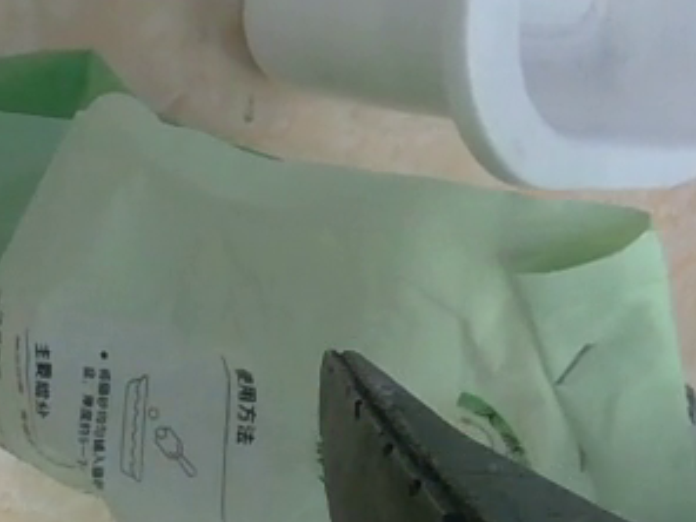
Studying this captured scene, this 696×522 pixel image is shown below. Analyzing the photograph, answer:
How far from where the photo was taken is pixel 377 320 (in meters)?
0.211

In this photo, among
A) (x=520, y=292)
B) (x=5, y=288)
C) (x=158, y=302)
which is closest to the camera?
(x=520, y=292)

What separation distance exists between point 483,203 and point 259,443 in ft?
0.236

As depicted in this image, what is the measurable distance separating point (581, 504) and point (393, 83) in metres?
0.244

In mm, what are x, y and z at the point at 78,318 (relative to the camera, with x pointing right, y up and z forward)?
(-63, -14, 233)

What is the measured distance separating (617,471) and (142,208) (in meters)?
0.113

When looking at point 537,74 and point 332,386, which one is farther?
point 537,74

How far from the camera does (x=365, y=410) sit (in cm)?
12.5

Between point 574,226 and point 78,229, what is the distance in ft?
0.359

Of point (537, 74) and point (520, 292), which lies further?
point (537, 74)

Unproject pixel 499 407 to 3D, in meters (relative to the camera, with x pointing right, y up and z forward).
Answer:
(0.029, -0.030, 0.215)

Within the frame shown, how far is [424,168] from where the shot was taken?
48.2 centimetres

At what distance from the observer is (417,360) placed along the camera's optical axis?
8.36 inches

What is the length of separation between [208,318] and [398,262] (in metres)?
0.045

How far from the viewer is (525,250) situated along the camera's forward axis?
201 millimetres

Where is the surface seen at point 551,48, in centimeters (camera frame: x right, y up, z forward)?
(9.6, 10.4, 52.5)

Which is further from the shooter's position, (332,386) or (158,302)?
(158,302)

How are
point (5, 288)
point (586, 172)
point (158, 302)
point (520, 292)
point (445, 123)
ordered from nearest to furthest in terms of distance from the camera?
point (520, 292)
point (158, 302)
point (5, 288)
point (586, 172)
point (445, 123)

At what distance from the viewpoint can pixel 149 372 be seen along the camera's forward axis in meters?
0.228

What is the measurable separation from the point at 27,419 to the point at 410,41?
15.3 centimetres

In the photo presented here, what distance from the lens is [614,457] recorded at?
21.8 cm

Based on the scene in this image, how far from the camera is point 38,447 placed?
0.811 ft

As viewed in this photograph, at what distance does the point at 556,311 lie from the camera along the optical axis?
0.204 m
